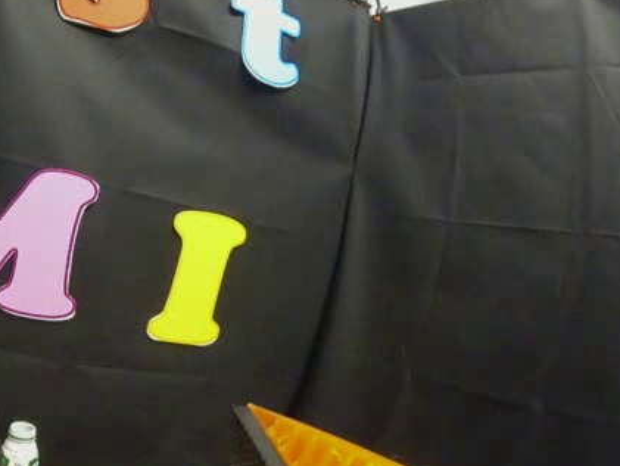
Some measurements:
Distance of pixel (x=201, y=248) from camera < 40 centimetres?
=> No
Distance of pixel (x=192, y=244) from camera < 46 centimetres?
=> No
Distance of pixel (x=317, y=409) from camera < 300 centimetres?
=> Yes
